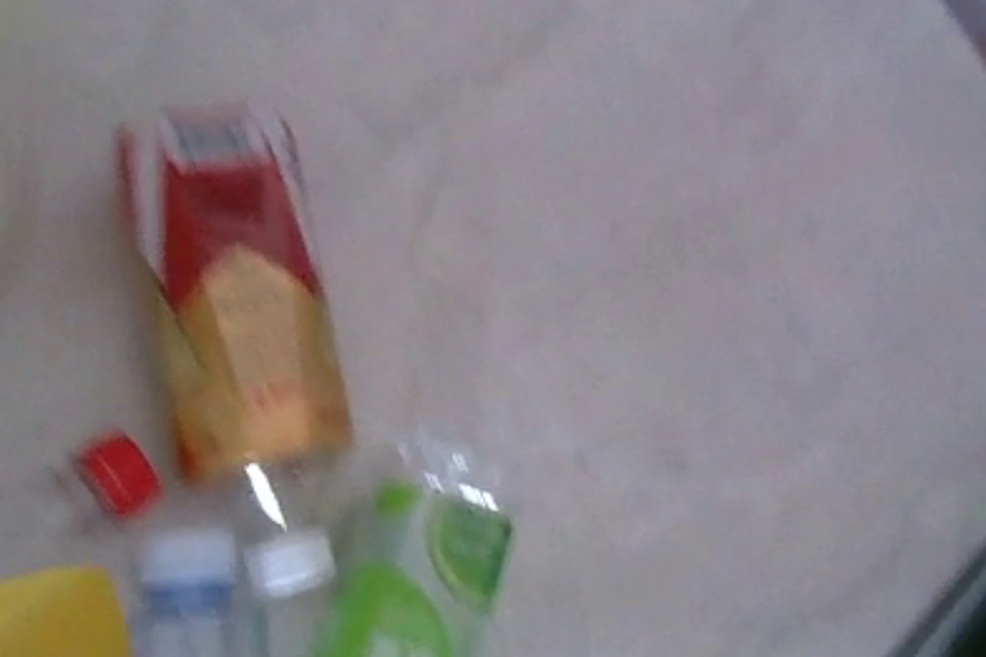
Would you say the white cap at (x=293, y=562) is wider than 4 cm?
(a) No
(b) Yes
a
which way should the white cap at (x=293, y=562) move sideways to be horizontally centered in the image? choose one please.
(a) left
(b) right
b
